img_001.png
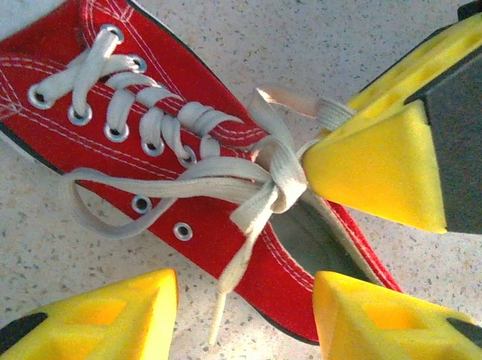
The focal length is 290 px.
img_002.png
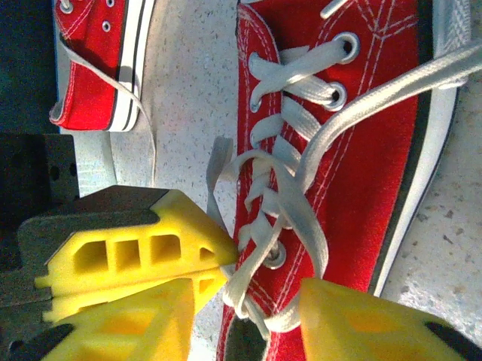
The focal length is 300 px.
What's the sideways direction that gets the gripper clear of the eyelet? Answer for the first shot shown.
right
